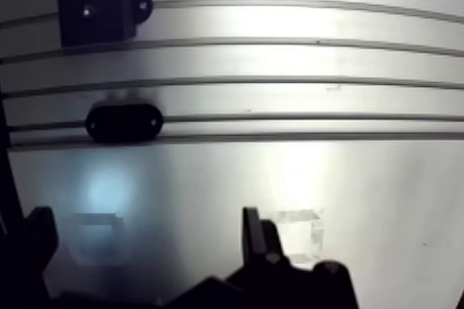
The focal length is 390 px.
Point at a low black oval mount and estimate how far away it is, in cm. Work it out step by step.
Position in the image: (129, 123)
Opposite edges: (123, 105), (125, 142)
Size in the image = √((125 − 123)² + (142 − 105)²) = 37 px
Physical size ≈ 4.8 cm
Distance = focal length × physical size / size in the image = 390 × 4.8 / 37 = 50.6 cm
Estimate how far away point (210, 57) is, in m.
0.47
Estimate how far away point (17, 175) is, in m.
0.52
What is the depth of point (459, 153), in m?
0.52
